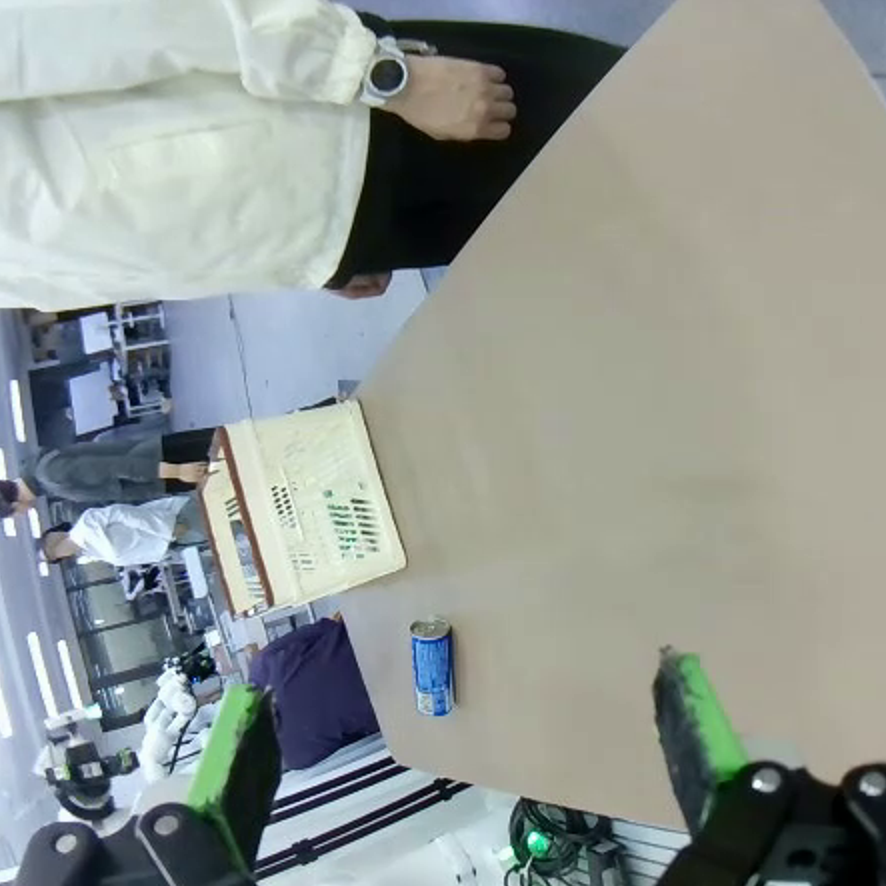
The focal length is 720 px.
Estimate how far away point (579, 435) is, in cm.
61.9
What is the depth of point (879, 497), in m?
0.382
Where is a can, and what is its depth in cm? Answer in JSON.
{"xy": [433, 637], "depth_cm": 90.4}
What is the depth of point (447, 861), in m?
1.082
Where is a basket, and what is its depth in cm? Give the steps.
Pixel: (301, 525)
Endpoints: (269, 419), (323, 597)
Size in pixels = sqrt((323 - 269)**2 + (597 - 419)**2) = 186 px
True size ~ 25.7 cm
Distance = focal length * true size / size in pixels = 720 * 25.7 / 186 = 99.5 cm
